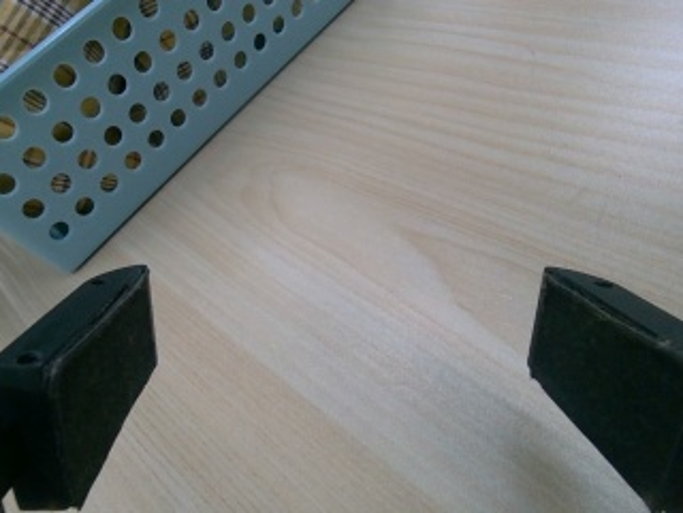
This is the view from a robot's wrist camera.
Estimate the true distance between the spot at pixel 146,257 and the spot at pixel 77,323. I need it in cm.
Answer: Around 14.2 centimetres.
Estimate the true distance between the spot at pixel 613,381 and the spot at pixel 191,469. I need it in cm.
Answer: Around 12.3 centimetres.
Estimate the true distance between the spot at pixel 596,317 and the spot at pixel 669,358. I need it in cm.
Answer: Around 1.4 centimetres.
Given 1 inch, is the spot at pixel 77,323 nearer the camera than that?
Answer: No
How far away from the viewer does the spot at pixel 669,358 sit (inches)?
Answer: It's roughly 2.7 inches from the lens.
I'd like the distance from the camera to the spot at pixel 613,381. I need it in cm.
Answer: It's about 8.0 centimetres away.
